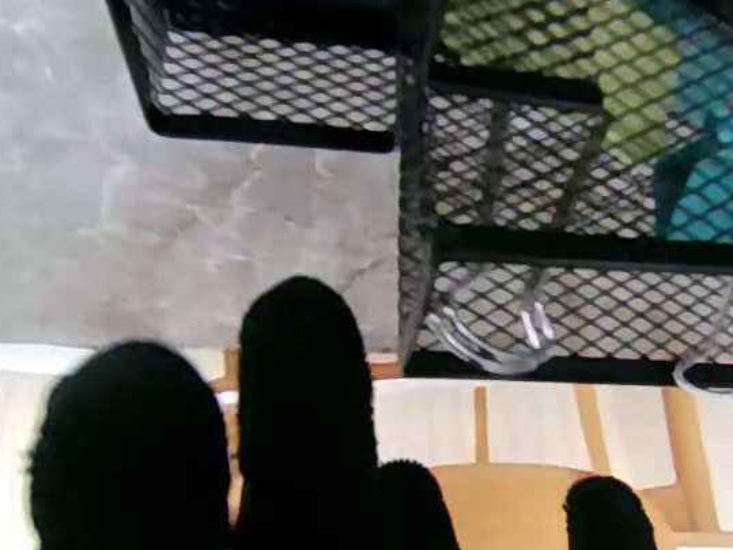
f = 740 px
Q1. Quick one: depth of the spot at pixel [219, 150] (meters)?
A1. That's 0.243 m.

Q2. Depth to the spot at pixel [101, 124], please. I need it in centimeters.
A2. Roughly 23.6 cm from the viewpoint.

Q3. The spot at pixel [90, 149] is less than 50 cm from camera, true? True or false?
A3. true

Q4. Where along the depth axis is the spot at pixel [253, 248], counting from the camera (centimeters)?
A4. It's 29.3 cm away.

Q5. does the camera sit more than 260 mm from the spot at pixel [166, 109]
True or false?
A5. false

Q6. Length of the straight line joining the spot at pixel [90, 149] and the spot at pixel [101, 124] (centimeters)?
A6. 1.2 cm

